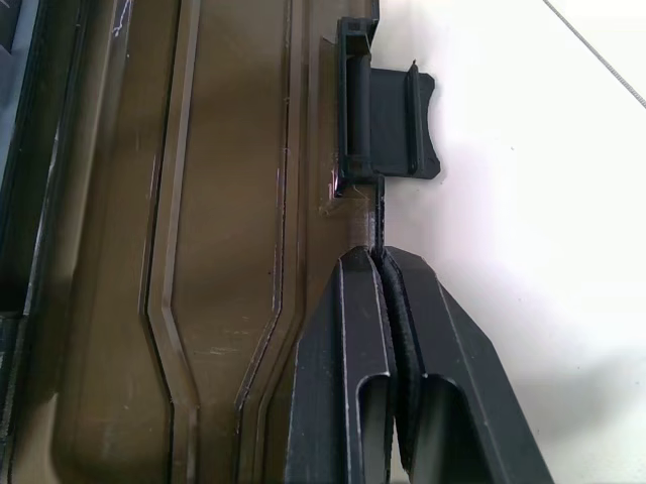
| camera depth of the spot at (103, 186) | 4 inches |
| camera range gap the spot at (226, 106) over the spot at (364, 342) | 2 inches |
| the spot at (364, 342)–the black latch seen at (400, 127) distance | 3 inches |
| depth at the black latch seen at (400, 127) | 5 inches |
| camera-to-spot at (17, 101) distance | 4 inches |
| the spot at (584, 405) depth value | 4 inches |
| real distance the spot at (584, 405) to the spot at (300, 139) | 4 inches |
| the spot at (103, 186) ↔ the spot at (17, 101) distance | 1 inch |
